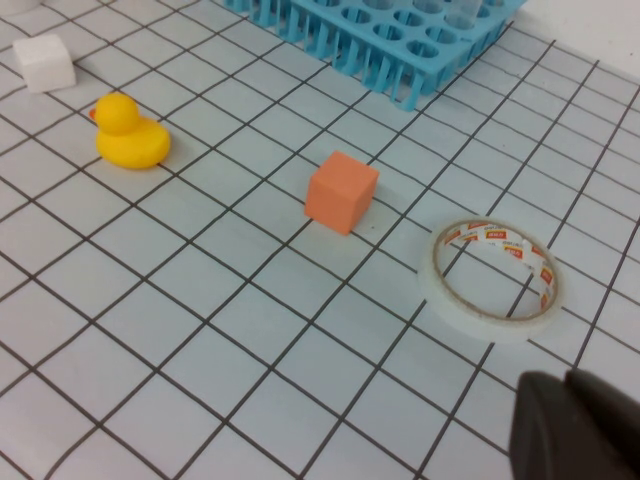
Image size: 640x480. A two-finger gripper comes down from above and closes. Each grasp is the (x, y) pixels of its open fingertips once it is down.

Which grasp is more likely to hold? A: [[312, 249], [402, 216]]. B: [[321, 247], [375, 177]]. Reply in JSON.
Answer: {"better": "B", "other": "slips"}

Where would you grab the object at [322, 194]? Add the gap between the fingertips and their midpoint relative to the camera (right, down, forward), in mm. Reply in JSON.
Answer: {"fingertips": [[304, 184], [374, 223]], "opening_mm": 59, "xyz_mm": [19, -31, 429]}

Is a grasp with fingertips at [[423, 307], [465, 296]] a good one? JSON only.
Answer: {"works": true}

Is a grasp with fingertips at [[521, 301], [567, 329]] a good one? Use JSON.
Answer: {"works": true}

